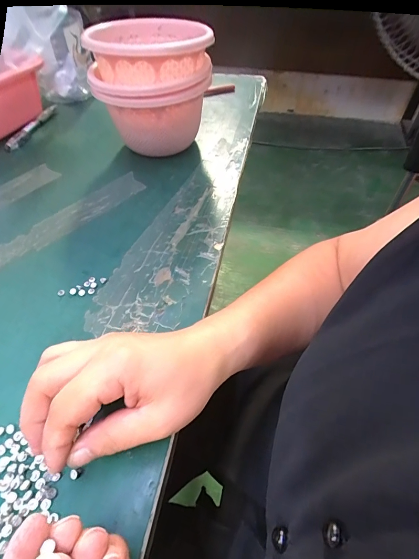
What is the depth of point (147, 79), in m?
0.340
